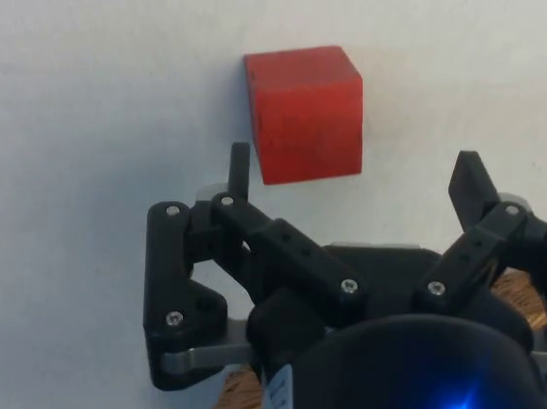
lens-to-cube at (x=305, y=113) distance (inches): 10.2
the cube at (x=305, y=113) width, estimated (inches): 1.9
